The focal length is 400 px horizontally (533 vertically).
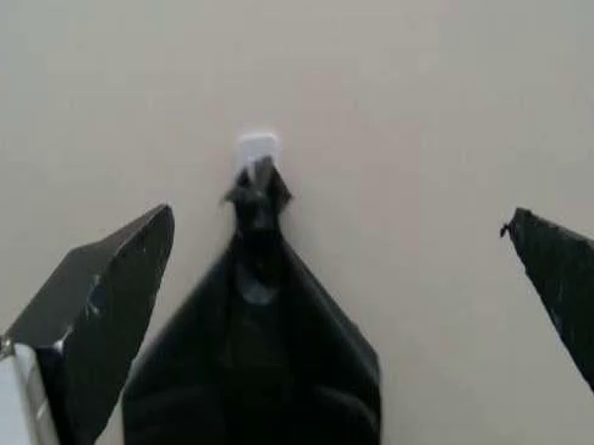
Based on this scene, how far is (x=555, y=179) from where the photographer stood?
0.422 m

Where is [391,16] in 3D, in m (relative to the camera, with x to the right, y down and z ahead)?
(0.110, -0.180, 0.456)

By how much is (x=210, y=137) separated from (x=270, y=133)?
0.075 metres

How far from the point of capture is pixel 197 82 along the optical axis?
1.603 feet

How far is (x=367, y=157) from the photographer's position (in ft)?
1.490

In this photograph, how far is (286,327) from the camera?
1.448 ft

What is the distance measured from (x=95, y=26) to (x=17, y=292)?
0.912 feet

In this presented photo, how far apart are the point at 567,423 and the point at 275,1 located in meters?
0.476

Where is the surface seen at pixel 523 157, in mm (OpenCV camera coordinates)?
(246, -53, 428)

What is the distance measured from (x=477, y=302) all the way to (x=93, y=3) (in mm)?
548

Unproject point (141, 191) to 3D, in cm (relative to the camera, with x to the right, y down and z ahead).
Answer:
(-19.4, -2.9, 49.2)

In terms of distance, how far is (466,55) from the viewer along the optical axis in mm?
442

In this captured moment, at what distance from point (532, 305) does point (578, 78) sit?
0.624 ft

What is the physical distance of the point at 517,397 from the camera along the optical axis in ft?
1.377

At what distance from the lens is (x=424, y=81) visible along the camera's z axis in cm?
44.8

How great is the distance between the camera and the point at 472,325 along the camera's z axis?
1.409 feet

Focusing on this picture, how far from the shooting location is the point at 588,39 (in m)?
0.422

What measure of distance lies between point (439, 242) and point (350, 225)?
0.324 feet
